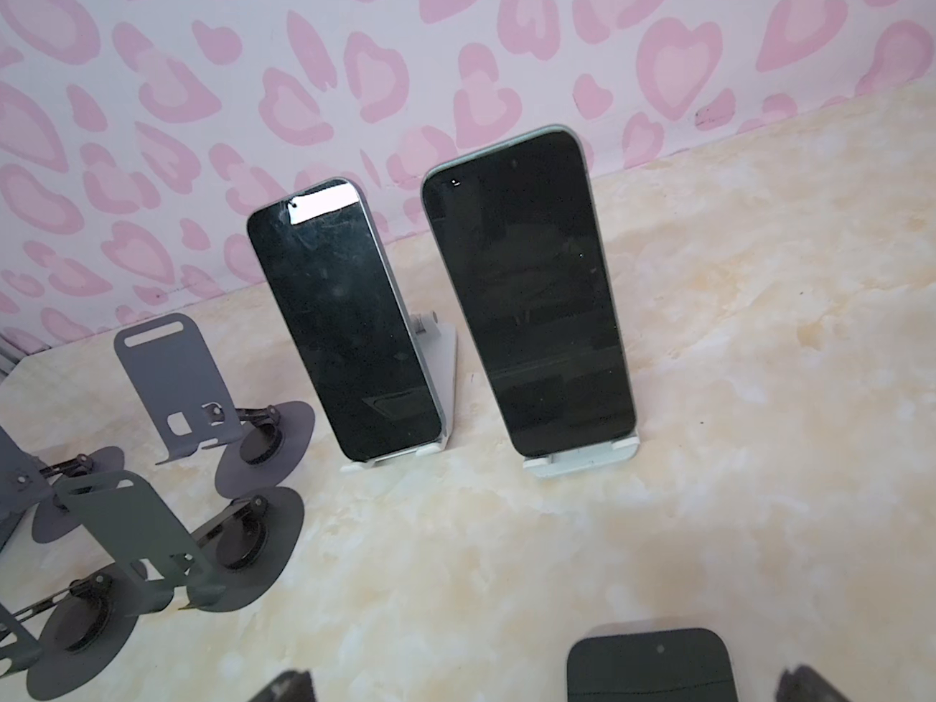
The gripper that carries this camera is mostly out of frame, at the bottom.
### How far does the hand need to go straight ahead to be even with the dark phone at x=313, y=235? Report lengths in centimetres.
21.7

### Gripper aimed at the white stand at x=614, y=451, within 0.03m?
no

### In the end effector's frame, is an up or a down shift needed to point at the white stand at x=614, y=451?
down

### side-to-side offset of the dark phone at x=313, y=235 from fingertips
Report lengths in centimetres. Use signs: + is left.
12.7

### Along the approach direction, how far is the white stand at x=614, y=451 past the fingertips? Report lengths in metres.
0.172

